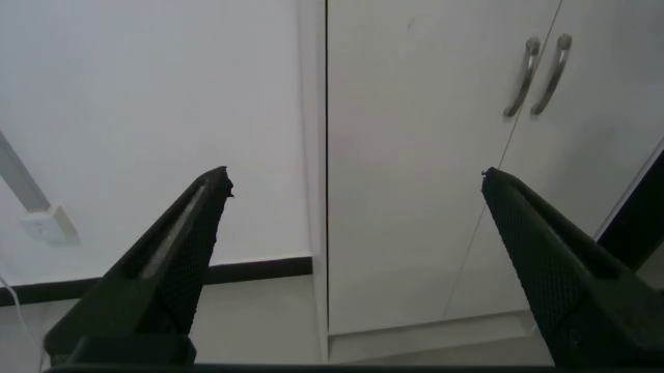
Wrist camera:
Query: How much distance separates the camera from the handles near (x=528, y=78)?
A. 63.9 centimetres
B. 33.1 centimetres
C. 17.2 centimetres
Result: B. 33.1 centimetres
Query: How far away does the spot at (x=76, y=123) sit from the point where this was shot?
A. 300.3 centimetres
B. 53.3 centimetres
C. 94.8 centimetres
D. 168.8 centimetres
Result: B. 53.3 centimetres
Query: what depth is the spot at (x=339, y=111) at
A. 18.7 centimetres
B. 32.4 centimetres
Result: B. 32.4 centimetres
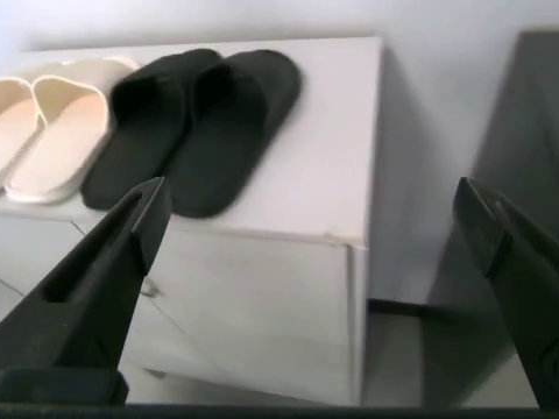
Query: How much distance separates the camera from the black slippers near (x=192, y=116)?
A. 39.1 centimetres
B. 27.0 centimetres
Result: A. 39.1 centimetres
Query: How far away does the spot at (x=66, y=82) sit from the point where this was shot?
A. 24.8 centimetres
B. 42.5 centimetres
Result: B. 42.5 centimetres
Query: what depth is the spot at (x=143, y=123) at
A. 9.1 centimetres
B. 19.0 centimetres
C. 39.8 centimetres
D. 4.3 centimetres
Result: C. 39.8 centimetres
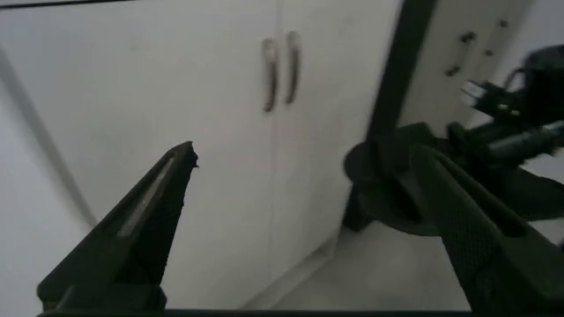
Query: How much distance separates the camera from the spot at (x=114, y=109)?
A. 5.5 centimetres
B. 10.3 centimetres
C. 36.1 centimetres
D. 19.2 centimetres
Result: D. 19.2 centimetres
Query: How far away does the spot at (x=25, y=77) sit from the point where this was shot?
A. 46.0 centimetres
B. 15.4 centimetres
C. 8.9 centimetres
D. 26.6 centimetres
Result: B. 15.4 centimetres
Query: what depth is the spot at (x=263, y=301) at
A. 87.9 centimetres
B. 39.0 centimetres
C. 132.1 centimetres
D. 58.5 centimetres
Result: D. 58.5 centimetres
